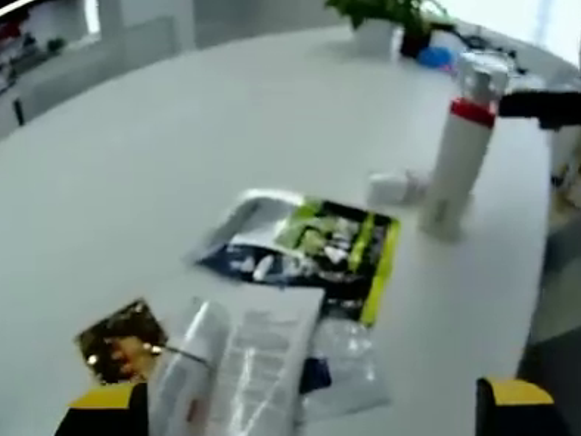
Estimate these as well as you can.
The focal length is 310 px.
* **foreground pick, pixel column 419, row 229 vs pixel column 58, row 340:** Pixel column 58, row 340.
* **foreground pick, pixel column 143, row 227 vs pixel column 218, row 382:** Pixel column 218, row 382.
* **foreground pick, pixel column 431, row 413 vs pixel column 419, row 224:** Pixel column 431, row 413.
* **pixel column 378, row 373 depth from viewpoint:** 17.7 cm.
